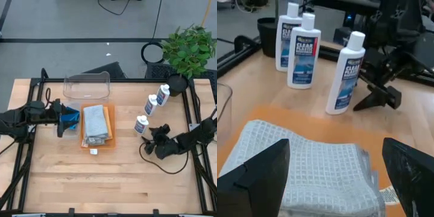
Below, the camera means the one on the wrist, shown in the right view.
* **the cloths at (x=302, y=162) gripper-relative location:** Left by 3 cm, down by 9 cm and forward by 11 cm.
